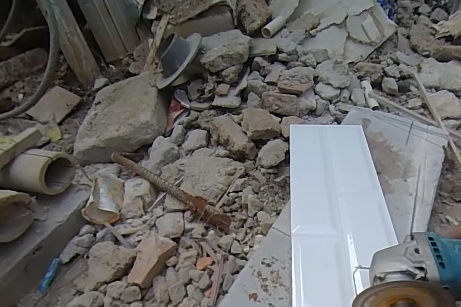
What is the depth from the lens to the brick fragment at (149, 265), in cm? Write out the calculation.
Edge pixels: (163, 237), (132, 284)
True size parallel to the image plane ≈ 9.1 cm
Size in pixels = sqrt((163 - 132)^2 + (284 - 237)^2) = 56 px
Focal length ≈ 310 px
Depth = focal length * true size / size in pixels = 310 * 9.1 / 56 = 50.4 cm
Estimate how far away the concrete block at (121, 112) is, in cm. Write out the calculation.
Edge pixels: (75, 139), (169, 98)
True size parallel to the image plane ≈ 26.2 cm
Size in pixels = sqrt((169 - 75)^2 + (139 - 98)^2) = 103 px
Depth = focal length * true size / size in pixels = 310 * 26.2 / 103 = 78.9 cm
